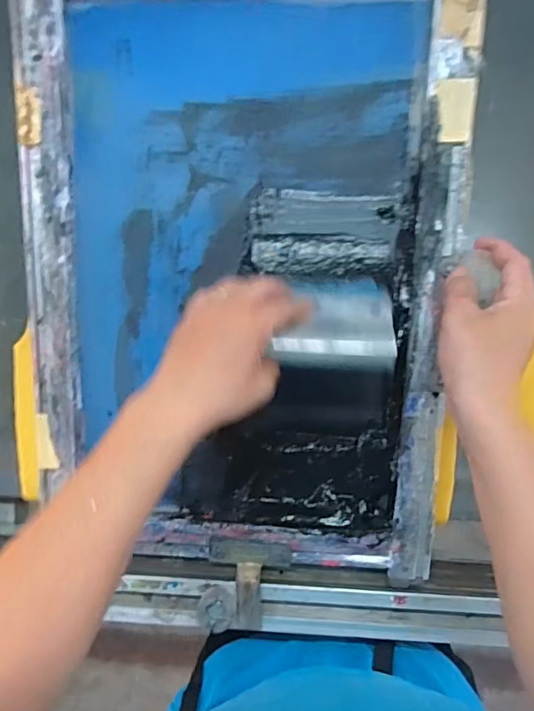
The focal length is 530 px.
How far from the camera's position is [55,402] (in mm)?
532

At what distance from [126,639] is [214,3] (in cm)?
139.0

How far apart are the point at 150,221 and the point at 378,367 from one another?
0.886ft

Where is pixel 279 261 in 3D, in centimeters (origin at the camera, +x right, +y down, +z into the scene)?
(1.2, -8.2, 53.8)

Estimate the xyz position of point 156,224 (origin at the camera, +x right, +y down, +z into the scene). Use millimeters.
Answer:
(-106, -118, 552)

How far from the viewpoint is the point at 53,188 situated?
53.5cm

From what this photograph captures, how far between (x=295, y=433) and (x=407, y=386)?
0.387 feet

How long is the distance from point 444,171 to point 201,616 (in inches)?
18.19

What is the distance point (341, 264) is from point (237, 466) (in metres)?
0.222

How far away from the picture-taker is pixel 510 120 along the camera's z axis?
571 mm

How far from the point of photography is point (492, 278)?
46.0 cm

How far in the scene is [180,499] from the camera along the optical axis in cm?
54.3

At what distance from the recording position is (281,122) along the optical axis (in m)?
0.544

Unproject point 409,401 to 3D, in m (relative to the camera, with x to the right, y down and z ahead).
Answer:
(0.134, 0.047, 0.502)

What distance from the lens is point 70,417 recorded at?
53.0 cm

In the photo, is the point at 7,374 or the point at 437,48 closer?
the point at 437,48

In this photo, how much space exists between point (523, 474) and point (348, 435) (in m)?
0.200

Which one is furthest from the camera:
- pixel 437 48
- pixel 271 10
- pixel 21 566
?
pixel 271 10

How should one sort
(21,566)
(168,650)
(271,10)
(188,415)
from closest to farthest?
(21,566)
(188,415)
(271,10)
(168,650)

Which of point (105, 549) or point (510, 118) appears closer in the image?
point (105, 549)

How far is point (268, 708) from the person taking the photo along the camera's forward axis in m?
0.373

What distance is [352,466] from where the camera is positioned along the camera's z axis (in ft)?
1.719

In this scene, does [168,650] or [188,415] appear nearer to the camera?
[188,415]
